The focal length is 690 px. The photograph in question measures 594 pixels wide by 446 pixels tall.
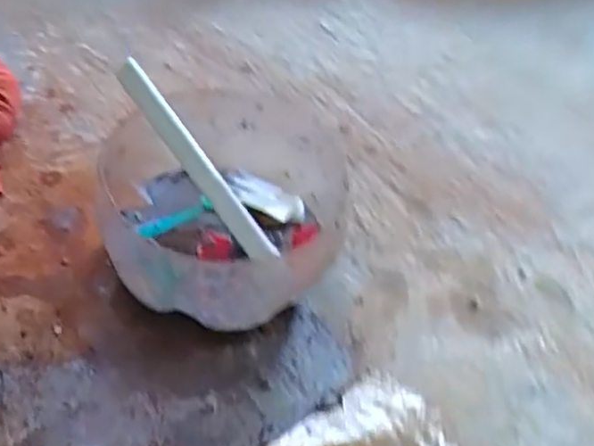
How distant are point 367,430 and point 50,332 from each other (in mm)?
305

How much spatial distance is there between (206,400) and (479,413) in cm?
24.3

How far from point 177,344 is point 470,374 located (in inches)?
10.83

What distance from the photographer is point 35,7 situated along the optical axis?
1.023m

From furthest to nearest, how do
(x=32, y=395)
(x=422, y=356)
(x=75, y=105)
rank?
1. (x=75, y=105)
2. (x=422, y=356)
3. (x=32, y=395)

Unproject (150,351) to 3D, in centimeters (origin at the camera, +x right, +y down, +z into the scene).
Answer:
(-14.1, 12.1, 63.5)

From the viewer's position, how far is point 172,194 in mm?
757

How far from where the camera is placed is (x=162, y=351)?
0.638 m

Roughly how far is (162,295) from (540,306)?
0.387m

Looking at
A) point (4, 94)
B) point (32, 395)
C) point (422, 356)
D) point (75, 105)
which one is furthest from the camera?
point (75, 105)

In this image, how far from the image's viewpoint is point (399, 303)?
72.3 cm

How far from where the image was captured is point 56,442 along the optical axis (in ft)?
1.854

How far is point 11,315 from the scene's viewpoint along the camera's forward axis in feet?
2.097

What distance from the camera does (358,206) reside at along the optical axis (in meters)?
0.797

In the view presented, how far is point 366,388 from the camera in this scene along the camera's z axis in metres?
0.646

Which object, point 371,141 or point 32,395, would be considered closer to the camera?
point 32,395

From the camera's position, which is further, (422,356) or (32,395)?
(422,356)

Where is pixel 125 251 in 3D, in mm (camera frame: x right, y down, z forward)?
(-155, 25, 597)

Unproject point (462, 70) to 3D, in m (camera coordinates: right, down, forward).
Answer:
(0.234, -0.225, 1.072)

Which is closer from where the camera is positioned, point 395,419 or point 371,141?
point 395,419

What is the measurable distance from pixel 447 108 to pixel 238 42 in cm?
30.6

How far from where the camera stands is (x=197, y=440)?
58.8cm

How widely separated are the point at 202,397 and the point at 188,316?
7.5 centimetres
